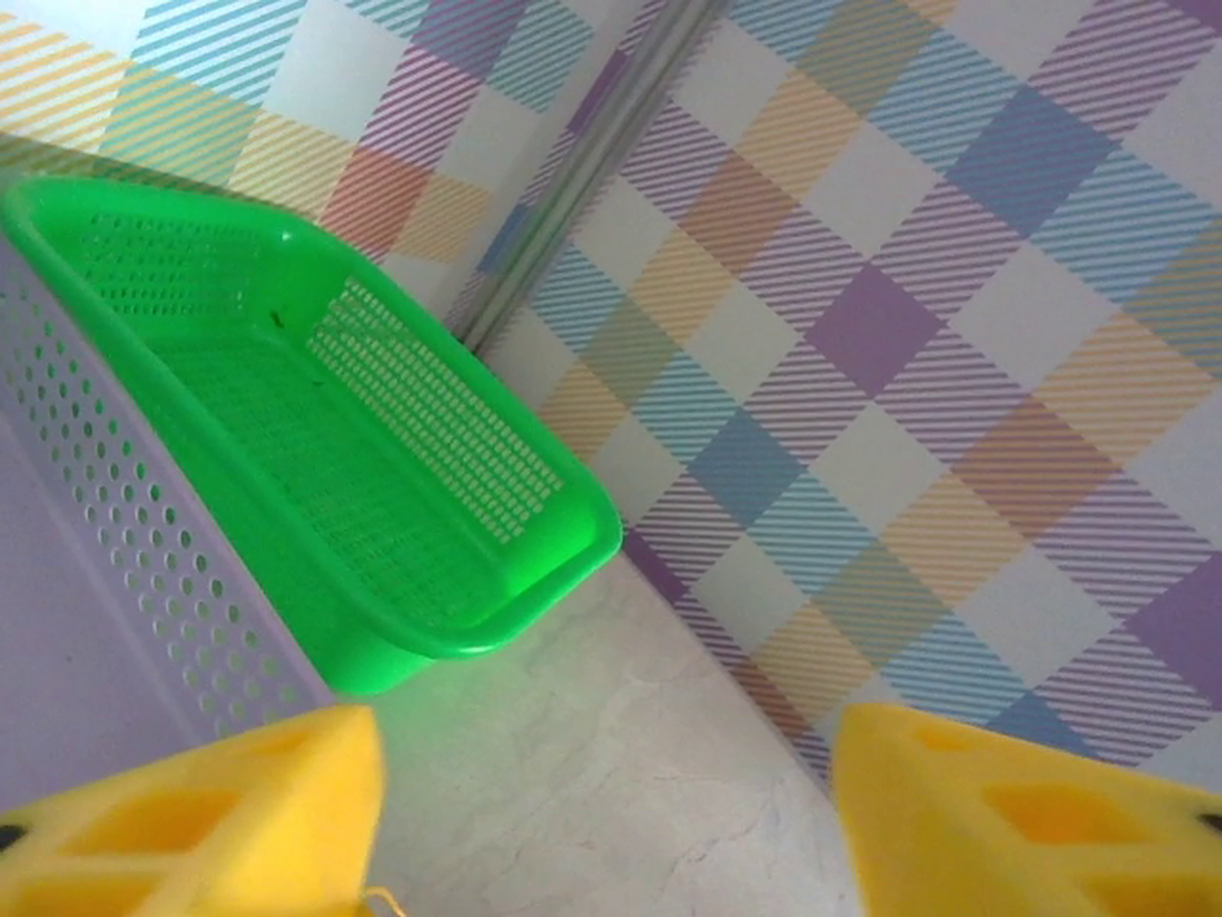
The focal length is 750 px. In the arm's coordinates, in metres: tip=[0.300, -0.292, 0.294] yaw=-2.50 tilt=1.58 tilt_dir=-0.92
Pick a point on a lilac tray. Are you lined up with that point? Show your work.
Lilac tray: at (146, 648)
Going straight down, the gripper lands: below the picture
Gap right in the picture ≈ -0.086 m
Gap up in the picture ≈ 0.211 m
Picture right, in the arm's axes = (cos(yaw), sin(yaw)) = (cos(-2.50), sin(-2.50)) = (-0.801, -0.598)
Picture up, in the arm's axes = (-sin(yaw), cos(yaw)) = (0.598, -0.801)
Move = gap right × picture right + gap up × picture up = -0.086 × (-0.801, -0.598) + 0.211 × (0.598, -0.801) = (0.195, -0.118) m
Goal = tip + move = (0.300, -0.292) + (0.195, -0.118) = (0.495, -0.410) m
Distance to move = √(0.195² + (-0.118)²) = 0.228 m
Lined up (within 0.02 m)? 0.228 ≥ 0.02, so no
